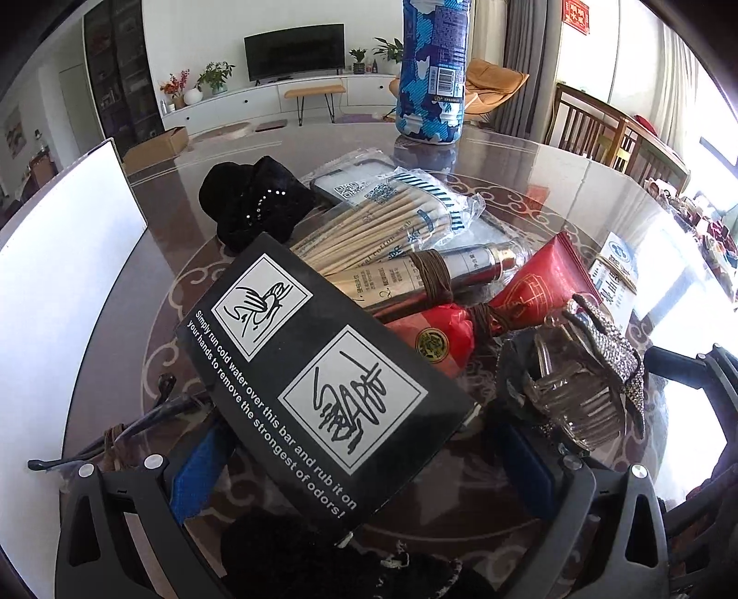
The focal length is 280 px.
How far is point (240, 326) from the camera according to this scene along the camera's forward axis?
0.296ft

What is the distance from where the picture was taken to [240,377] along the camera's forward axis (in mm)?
83

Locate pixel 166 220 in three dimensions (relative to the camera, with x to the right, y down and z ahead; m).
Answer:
(-0.184, -0.094, 0.210)

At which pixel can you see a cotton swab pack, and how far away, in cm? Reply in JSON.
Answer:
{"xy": [391, 221], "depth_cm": 14.4}

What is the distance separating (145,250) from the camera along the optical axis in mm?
185

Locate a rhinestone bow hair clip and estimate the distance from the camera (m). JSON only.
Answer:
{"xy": [594, 364], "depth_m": 0.063}

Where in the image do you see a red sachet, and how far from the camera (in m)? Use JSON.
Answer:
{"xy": [539, 286], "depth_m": 0.104}

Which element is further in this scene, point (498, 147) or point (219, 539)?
point (498, 147)

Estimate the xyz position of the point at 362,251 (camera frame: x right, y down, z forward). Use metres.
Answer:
(0.000, -0.035, 0.142)

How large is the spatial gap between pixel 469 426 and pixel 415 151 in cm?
29.5

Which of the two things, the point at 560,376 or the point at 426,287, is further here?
the point at 426,287

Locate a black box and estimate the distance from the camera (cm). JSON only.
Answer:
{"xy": [318, 383], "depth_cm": 7.7}

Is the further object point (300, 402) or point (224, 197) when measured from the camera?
point (224, 197)

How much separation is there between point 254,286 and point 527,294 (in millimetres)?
107

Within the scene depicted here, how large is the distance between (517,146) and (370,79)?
2.345m

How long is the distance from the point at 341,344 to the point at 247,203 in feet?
0.346

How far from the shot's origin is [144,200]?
0.247m

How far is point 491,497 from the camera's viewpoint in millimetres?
90

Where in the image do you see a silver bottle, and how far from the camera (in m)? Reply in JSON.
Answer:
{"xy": [470, 264], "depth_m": 0.123}

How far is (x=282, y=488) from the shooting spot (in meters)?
0.068

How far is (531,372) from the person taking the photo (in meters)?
0.079

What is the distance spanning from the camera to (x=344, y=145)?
29.0 centimetres

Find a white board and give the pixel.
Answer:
(60, 258)
